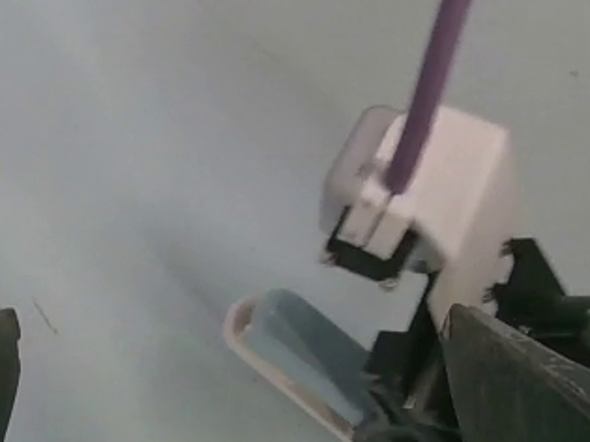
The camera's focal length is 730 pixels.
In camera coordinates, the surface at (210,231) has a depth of forty-one centimetres.
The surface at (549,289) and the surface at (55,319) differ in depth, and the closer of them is the surface at (549,289).
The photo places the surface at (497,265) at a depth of twenty-five centimetres.
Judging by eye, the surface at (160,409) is thirty-eight centimetres from the camera.
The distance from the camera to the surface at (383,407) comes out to twenty-four centimetres.
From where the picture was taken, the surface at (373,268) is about twenty-one centimetres away.
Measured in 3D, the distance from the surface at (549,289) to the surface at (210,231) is twenty centimetres.
